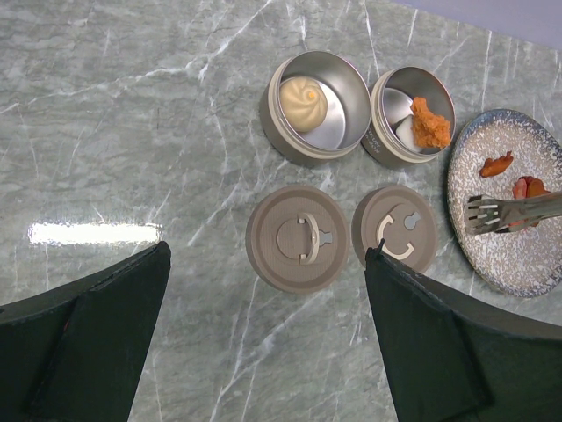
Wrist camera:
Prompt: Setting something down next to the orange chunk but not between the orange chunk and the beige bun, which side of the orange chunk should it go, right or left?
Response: right

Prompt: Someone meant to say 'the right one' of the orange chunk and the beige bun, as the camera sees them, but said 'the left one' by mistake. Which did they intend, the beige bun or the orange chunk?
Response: the orange chunk

